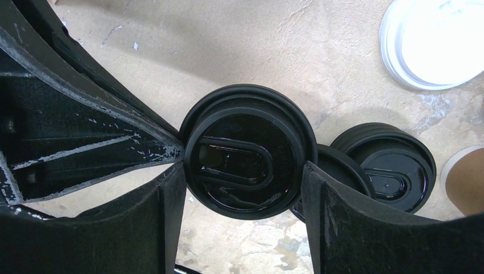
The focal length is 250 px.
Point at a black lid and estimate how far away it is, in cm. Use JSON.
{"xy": [247, 152], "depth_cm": 14.2}
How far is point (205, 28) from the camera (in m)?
0.22
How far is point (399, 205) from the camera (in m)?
0.21
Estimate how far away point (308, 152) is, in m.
0.14
